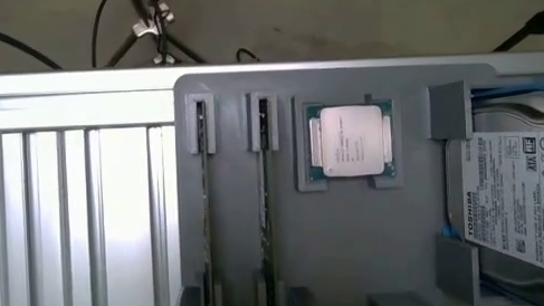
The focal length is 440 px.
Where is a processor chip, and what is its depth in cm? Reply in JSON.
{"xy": [349, 142], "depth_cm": 26.3}
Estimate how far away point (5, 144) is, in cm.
28.0
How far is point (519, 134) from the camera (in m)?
0.207
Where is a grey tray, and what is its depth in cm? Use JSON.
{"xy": [346, 240], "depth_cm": 27.6}
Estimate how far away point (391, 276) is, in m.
0.277
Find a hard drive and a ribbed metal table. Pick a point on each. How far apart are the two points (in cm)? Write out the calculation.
Hard drive: at (525, 207), depth ≈ 20.6 cm
Ribbed metal table: at (44, 230), depth ≈ 28.0 cm
Offset in the image plane ≈ 25.7 cm
Depth offset = 28.0 - 20.6 = 7.4 cm
Total distance = √(offset in the image plane² + depth offset²) = √(25.7² + 7.4²) = 26.7 cm
